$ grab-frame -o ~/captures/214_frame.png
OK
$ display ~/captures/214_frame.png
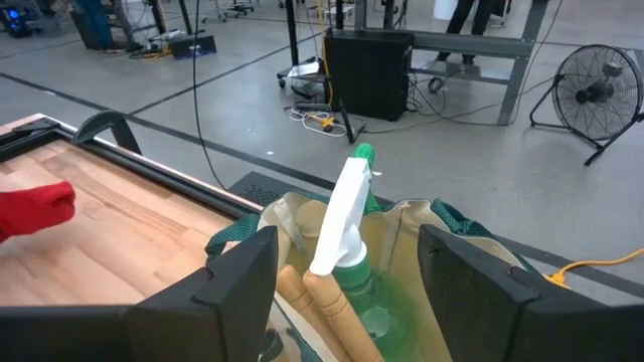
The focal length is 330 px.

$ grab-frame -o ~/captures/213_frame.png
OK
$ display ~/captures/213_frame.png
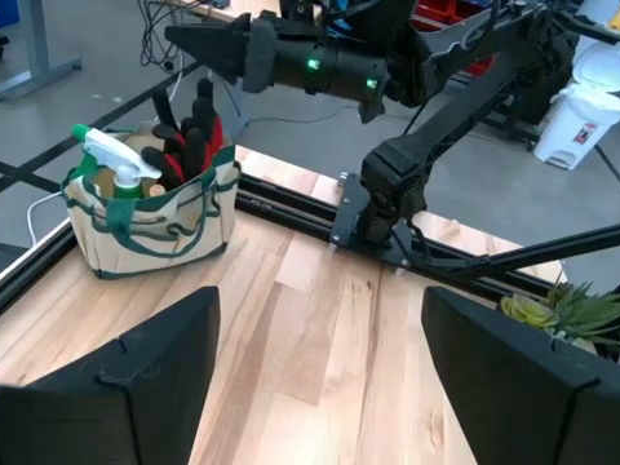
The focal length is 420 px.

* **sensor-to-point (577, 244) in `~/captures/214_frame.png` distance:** 1440 mm
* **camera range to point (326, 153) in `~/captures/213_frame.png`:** 2713 mm
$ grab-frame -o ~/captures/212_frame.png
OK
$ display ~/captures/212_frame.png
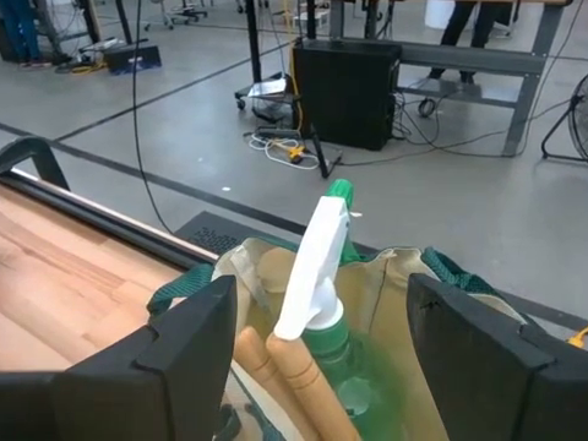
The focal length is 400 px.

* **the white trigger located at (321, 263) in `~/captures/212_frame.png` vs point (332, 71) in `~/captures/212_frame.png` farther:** point (332, 71) in `~/captures/212_frame.png`
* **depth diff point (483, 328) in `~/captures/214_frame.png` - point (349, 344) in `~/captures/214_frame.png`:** -91 mm
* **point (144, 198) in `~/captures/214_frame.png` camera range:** 472 mm
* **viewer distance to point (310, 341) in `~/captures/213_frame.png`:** 500 mm
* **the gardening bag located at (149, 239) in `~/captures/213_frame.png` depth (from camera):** 427 mm
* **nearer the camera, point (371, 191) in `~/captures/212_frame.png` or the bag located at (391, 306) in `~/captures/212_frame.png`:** the bag located at (391, 306) in `~/captures/212_frame.png`
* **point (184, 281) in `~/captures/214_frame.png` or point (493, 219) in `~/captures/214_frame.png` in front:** point (184, 281) in `~/captures/214_frame.png`
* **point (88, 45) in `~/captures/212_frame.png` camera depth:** 4565 mm
